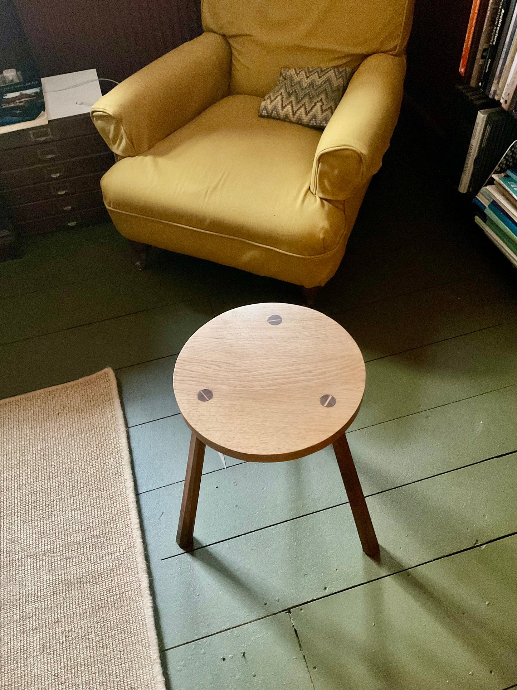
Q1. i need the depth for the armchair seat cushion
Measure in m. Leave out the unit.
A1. 1.74

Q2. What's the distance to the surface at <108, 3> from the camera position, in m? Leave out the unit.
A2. 2.20

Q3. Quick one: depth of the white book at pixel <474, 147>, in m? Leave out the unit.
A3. 1.96

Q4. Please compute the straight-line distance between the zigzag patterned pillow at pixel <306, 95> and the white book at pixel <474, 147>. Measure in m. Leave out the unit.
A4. 0.51

